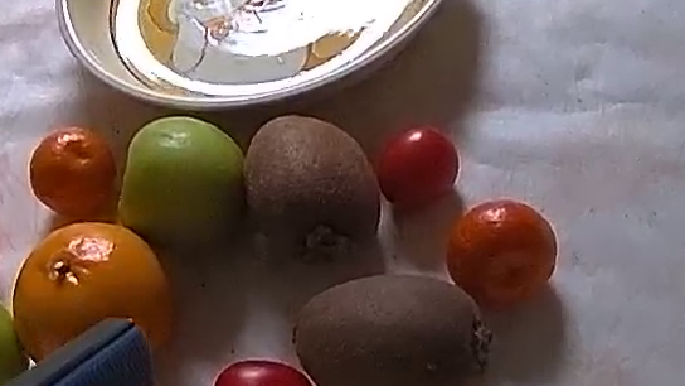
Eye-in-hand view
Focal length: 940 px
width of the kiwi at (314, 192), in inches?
around 1.9 inches
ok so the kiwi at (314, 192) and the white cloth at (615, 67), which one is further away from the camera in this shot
the white cloth
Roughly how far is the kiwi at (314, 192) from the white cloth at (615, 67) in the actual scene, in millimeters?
around 151 millimeters
